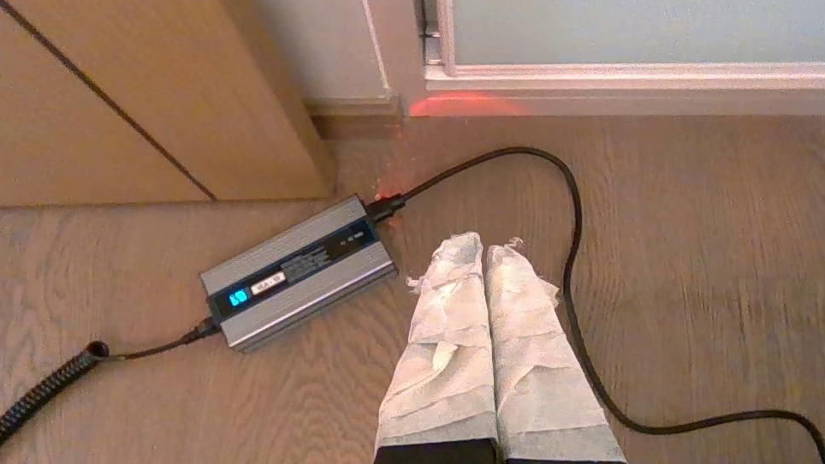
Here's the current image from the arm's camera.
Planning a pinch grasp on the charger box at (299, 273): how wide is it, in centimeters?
11.1
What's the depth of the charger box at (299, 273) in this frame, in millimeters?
687
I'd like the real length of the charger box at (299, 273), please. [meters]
0.226
